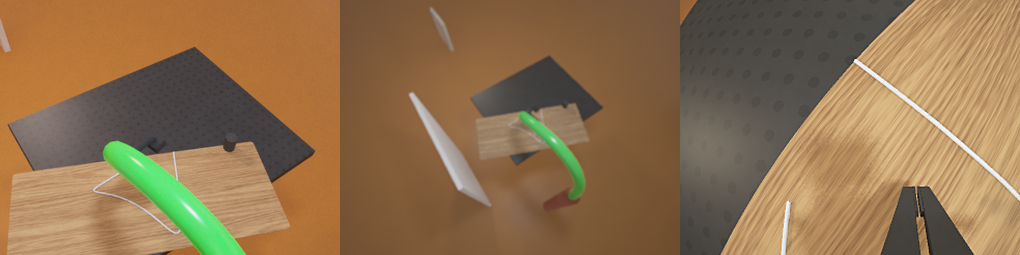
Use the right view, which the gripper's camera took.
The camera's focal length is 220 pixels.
The camera sees point x=924, y=88 at a depth of eighteen centimetres.
From where the picture was taken, point x=756, y=53 is about twenty-three centimetres away.
Measured from the camera, point x=921, y=68 is eighteen centimetres away.
Of point x=840, y=235 and point x=687, y=214, the one nearer the lens is point x=840, y=235.
